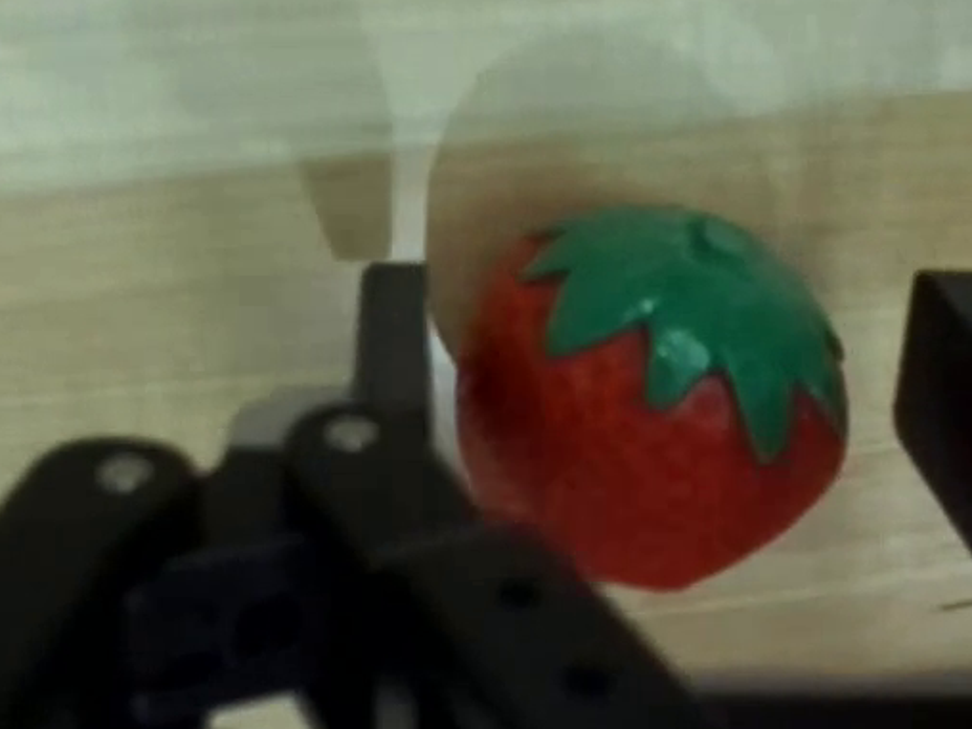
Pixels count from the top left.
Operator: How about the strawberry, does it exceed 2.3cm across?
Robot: yes
